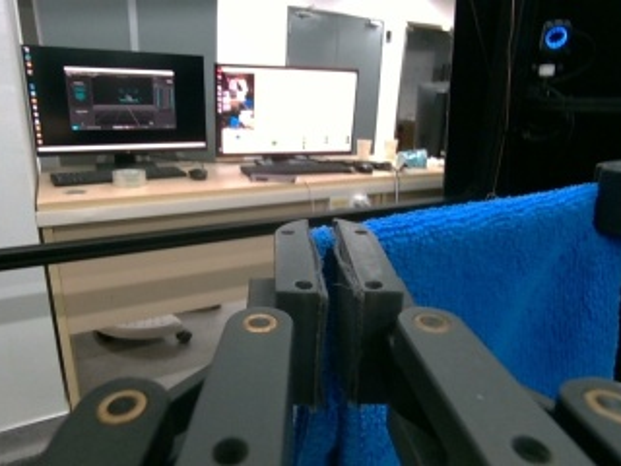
Depth comparison of the spot at (53, 354) and the blue towel at pixel (497, 282): the farther is the spot at (53, 354).
Relative to the camera, the spot at (96, 218) is deeper than the spot at (515, 212) by 1.0 metres.
Measured from the camera, the spot at (294, 53) is 4.3 metres away.
From the blue towel at pixel (497, 282) to the spot at (163, 259) it is 1.3 metres.
